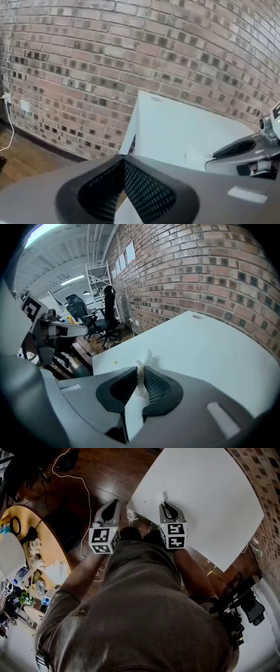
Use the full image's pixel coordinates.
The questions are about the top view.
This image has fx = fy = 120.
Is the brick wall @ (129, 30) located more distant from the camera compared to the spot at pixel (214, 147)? Yes.
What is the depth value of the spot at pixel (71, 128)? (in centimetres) Looks like 77.8 cm.
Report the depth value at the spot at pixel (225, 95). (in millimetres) Somewhere near 692 mm.
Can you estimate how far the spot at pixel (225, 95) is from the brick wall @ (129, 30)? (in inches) Close to 27.4 in.
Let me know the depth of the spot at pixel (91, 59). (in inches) Approximately 23.1 in.
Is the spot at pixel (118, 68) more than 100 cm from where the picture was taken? No.
